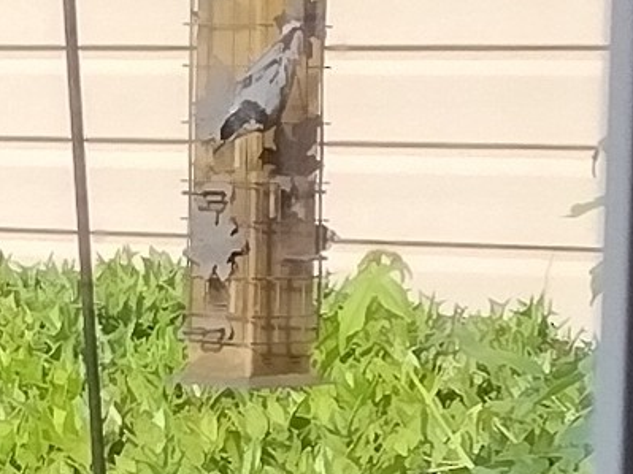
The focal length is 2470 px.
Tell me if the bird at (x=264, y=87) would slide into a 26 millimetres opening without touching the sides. no
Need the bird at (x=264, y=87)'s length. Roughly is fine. Best guess, 0.13 metres.
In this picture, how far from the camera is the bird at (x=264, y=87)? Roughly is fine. 2.14 metres or so.
